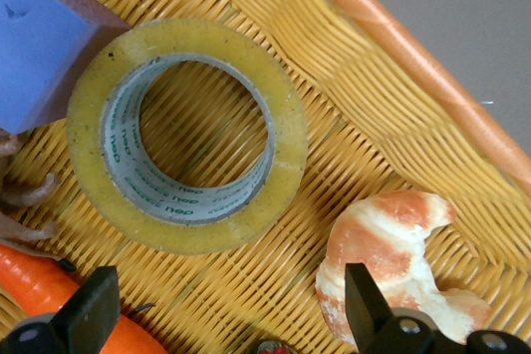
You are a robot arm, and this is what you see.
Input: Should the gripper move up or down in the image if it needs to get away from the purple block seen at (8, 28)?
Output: Down.
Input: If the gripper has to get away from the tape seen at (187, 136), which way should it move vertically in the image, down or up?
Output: Down.
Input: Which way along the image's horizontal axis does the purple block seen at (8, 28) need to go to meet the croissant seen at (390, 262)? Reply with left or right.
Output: Right.
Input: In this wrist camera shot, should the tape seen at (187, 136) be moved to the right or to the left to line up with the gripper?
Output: Right.
